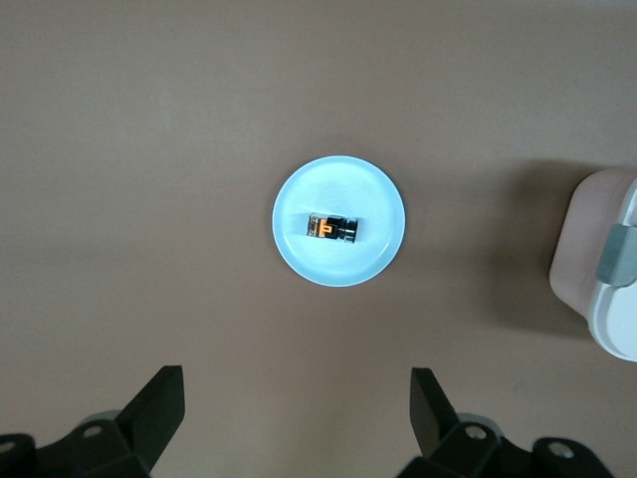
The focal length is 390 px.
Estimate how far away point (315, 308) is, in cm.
59.0
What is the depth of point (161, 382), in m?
0.134
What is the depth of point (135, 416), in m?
0.115
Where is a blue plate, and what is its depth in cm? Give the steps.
Pixel: (345, 186)
Edges: (273, 221), (404, 221)
Apparent size = 404 − 273 = 131 px
Actual size ≈ 18.5 cm
Distance = focal length × actual size / apparent size = 390 × 18.5 / 131 = 55.1 cm
